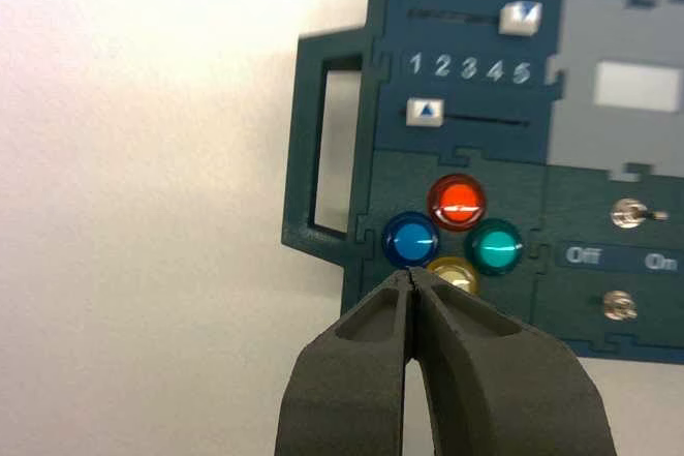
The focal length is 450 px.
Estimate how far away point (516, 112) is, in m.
0.253
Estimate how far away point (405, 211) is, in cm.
25.2
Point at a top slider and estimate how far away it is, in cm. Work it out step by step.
Location: (519, 17)
Edges: (499, 18), (540, 18)
Apparent size = 540 - 499 = 41 px
True size ≈ 2.1 cm
Depth = focal length · true size / apparent size = 450 · 2.1 / 41 = 23.0 cm
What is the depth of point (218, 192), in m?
0.336
